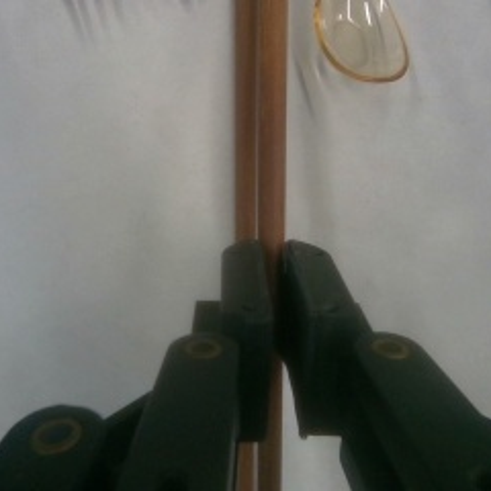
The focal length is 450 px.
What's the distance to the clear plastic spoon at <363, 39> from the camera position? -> 13.8 centimeters, roughly.
